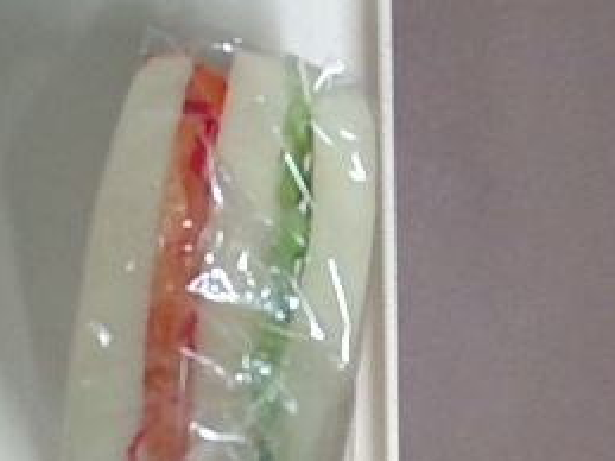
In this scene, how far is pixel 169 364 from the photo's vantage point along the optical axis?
13.6cm

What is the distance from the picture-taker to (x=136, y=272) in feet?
0.470

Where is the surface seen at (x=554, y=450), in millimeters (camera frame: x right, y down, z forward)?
(70, 62, 260)

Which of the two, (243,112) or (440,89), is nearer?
(243,112)

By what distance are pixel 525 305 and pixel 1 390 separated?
0.462 ft

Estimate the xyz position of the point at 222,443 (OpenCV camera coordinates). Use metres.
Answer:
(-0.012, 0.031, 0.131)

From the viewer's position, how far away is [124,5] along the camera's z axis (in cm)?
21.9

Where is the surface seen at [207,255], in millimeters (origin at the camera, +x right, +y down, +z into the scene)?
(-16, 4, 145)

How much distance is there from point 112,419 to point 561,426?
16.3cm

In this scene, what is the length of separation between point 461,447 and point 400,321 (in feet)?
0.137

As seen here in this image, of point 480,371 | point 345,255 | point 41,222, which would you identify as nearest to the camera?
point 345,255

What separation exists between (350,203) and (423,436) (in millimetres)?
117

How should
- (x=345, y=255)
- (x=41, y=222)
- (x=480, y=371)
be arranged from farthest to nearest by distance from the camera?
(x=480, y=371) > (x=41, y=222) > (x=345, y=255)

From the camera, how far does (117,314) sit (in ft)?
0.459

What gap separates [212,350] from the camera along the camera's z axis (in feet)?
0.450

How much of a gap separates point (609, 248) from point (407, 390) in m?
0.067

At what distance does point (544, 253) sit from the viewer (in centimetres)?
24.8

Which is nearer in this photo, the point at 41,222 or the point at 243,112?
the point at 243,112

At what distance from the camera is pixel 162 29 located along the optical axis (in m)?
0.221

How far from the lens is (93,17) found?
21.9 centimetres

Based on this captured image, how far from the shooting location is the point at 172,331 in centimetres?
13.8

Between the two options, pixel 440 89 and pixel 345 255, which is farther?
pixel 440 89
